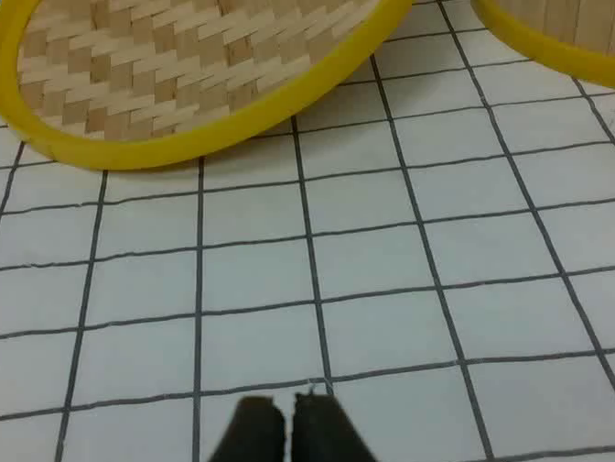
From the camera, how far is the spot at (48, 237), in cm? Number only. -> 36.7
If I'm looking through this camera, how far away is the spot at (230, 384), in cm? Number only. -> 29.7
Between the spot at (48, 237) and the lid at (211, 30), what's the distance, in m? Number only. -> 0.161
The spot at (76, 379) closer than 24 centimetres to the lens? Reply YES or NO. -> NO
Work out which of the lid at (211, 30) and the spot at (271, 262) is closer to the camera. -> spot at (271, 262)
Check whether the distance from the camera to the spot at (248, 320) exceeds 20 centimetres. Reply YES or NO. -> YES
